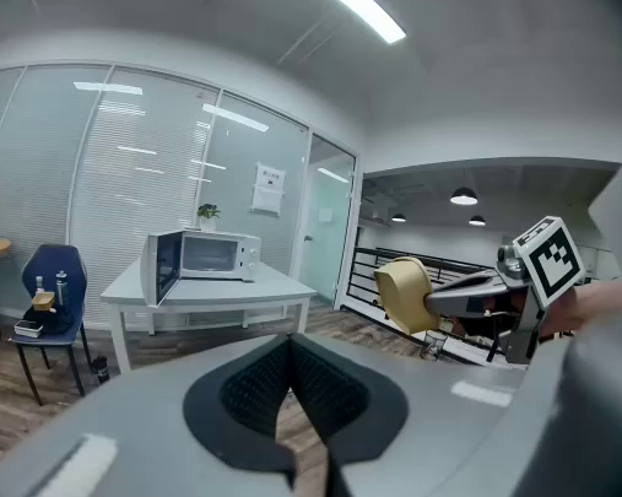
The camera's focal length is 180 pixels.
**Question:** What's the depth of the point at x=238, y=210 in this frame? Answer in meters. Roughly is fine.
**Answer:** 1.7 m.

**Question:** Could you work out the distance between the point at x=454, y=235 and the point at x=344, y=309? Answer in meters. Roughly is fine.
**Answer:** 2.8 m.

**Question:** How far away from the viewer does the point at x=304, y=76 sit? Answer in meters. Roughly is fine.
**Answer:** 1.9 m.

